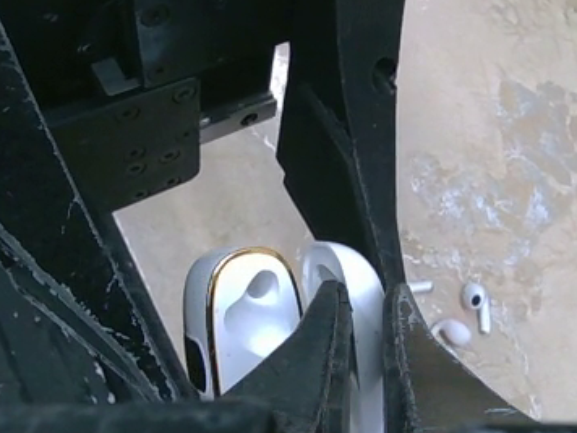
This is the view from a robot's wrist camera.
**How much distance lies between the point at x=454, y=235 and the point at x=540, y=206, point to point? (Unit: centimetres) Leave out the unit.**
6.1

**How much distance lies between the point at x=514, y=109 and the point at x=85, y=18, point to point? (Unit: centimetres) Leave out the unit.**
33.5

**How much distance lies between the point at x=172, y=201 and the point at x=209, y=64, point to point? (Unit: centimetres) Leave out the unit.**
25.0

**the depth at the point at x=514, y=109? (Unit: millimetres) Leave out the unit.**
411

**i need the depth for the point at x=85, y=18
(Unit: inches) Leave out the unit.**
5.5

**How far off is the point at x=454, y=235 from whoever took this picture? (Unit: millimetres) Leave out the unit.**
392

